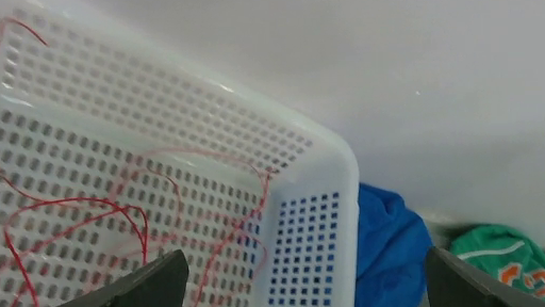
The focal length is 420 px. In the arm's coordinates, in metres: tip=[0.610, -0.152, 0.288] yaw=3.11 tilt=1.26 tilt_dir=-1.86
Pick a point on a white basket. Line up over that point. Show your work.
White basket: at (61, 112)
Spot straight below the gripper: (110, 300)
Error right in the image ≈ -0.062 m
Error up in the image ≈ 0.150 m
Image right, in the arm's axes = (cos(yaw), sin(yaw)) = (cos(3.11), sin(3.11)) = (-1.000, 0.032)
Image up, in the arm's axes = (-sin(yaw), cos(yaw)) = (-0.032, -1.000)
Move = error right × image right + error up × image up = -0.062 × (-1.000, 0.032) + 0.150 × (-0.032, -1.000) = (0.057, -0.152) m
Target = tip + move = (0.610, -0.152) + (0.057, -0.152) = (0.667, -0.304) m
Distance to move = √(0.057² + (-0.152)²) = 0.162 m
Lined up before moving (within 0.02 m)? 0.162 ≥ 0.02, so no
